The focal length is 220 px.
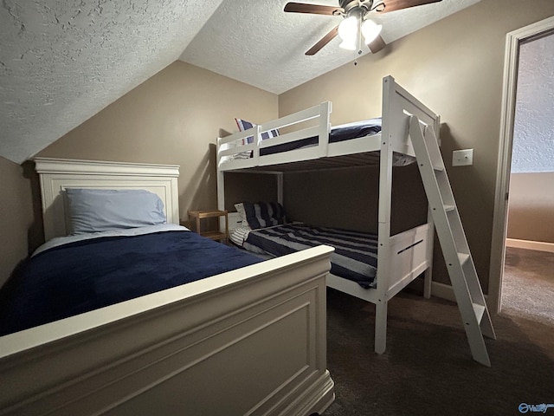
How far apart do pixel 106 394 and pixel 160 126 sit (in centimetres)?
235

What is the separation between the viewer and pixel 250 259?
1042 mm

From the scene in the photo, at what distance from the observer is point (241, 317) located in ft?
2.08

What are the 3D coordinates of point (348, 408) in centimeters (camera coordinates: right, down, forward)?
(30, 84, 94)

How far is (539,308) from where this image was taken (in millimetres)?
1656

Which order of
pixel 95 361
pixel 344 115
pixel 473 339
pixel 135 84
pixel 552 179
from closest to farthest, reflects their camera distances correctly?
pixel 95 361 → pixel 473 339 → pixel 135 84 → pixel 344 115 → pixel 552 179

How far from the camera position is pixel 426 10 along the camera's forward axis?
5.63ft

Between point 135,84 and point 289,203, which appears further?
point 289,203

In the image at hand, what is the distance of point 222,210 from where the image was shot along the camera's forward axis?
2.58 m

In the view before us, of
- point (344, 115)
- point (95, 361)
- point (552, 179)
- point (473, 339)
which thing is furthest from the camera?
point (552, 179)

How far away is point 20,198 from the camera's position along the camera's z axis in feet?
5.02

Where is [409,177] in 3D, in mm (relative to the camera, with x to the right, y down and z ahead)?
(1160, -270, 1977)

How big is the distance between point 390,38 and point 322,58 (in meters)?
0.64

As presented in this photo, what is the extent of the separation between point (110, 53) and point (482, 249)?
2.56m

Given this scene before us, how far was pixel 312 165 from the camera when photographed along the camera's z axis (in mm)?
2227

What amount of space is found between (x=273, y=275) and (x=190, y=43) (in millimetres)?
2404

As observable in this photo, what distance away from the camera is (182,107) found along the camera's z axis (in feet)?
7.86

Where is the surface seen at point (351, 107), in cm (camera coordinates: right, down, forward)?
(80, -107, 239)

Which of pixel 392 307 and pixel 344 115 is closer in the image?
pixel 392 307

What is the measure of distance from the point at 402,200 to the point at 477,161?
579 millimetres

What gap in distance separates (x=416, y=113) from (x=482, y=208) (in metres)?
0.88

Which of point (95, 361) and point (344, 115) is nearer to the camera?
point (95, 361)

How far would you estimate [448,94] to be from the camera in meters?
1.78
